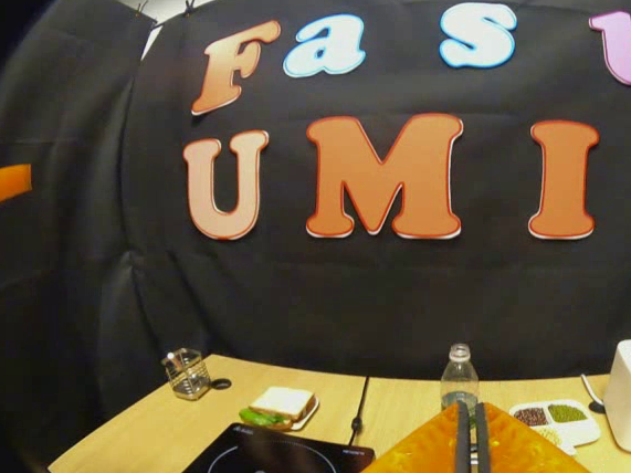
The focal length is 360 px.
Prompt: Estimate the extra distance from the camera to the point at (223,133) compared with the point at (382,235). A rough figure will do.
Response: That's about 19 cm.

Prompt: Compute the depth of the point at (328,228) in camera coordinates. A rough figure will do.
Response: About 81 cm.

Prompt: Guess how far the point at (345,31) is from the lens. A rough figure will do.
Response: It's about 81 cm away.

Prompt: Is the point at (312,306) in front of the sandwich @ (280,405), as seen from the camera?
Response: No.

Prompt: At what distance from the camera does the point at (514,295) appear? A rough figure will do.
Response: It's 65 cm away.

Prompt: How far is the point at (251,440) from where the picture was taken? A rough figure will do.
Response: The camera is 46 cm from the point at (251,440).

